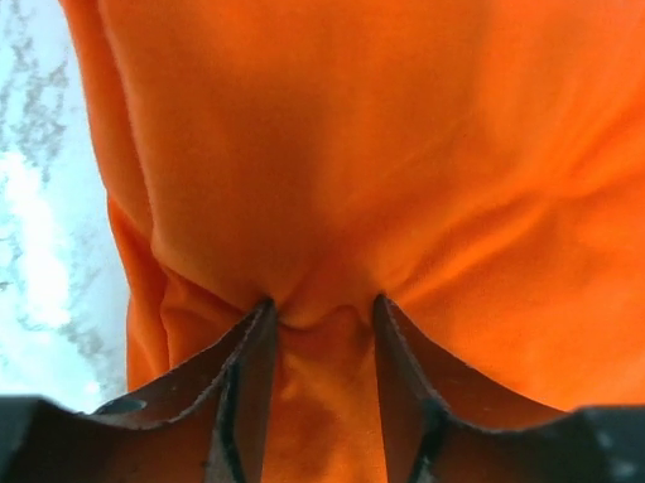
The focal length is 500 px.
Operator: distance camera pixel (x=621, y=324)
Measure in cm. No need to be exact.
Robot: ~17 centimetres
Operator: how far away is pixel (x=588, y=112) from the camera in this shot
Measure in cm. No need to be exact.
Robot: ~15 centimetres
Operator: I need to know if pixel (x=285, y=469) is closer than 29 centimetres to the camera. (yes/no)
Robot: Yes
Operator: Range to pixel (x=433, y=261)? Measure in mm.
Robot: ~146 millimetres
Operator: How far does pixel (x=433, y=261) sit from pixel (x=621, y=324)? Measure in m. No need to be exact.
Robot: ~0.08 metres
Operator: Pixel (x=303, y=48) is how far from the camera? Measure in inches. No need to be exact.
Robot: ~5 inches
